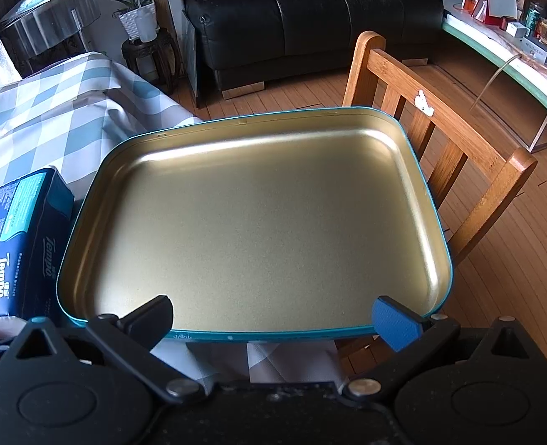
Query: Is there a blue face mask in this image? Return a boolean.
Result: False
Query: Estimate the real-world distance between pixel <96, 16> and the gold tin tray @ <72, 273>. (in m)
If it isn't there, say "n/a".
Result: ~0.94 m.
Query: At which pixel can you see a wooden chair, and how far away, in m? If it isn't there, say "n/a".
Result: <448, 113>, 0.23 m
